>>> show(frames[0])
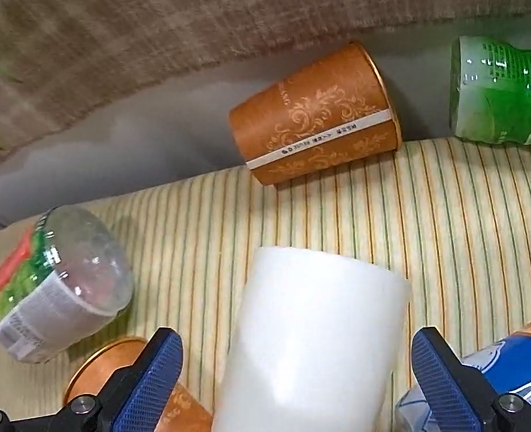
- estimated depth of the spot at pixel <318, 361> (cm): 11.4
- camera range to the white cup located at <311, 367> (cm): 11.4
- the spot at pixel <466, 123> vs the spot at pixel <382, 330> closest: spot at pixel <382, 330>
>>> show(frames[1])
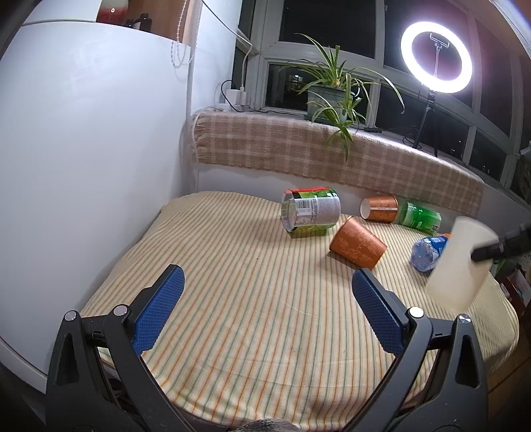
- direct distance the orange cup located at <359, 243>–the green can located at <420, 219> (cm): 28.6
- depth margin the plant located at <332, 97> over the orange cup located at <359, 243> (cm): 19.5
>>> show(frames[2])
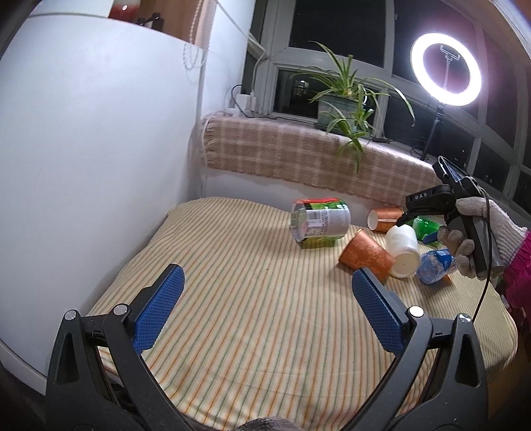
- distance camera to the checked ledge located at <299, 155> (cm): 46.7
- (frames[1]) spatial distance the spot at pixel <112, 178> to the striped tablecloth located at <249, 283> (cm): 28.9
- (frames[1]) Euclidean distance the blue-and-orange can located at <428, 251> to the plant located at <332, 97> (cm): 45.6
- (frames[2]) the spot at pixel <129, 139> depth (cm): 27.5
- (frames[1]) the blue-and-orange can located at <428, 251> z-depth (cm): 28.0
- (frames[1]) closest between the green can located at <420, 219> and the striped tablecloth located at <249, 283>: striped tablecloth
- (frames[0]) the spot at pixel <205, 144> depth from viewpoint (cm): 28.1
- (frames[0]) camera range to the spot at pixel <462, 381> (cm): 7.3
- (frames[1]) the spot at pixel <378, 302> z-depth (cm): 7.6
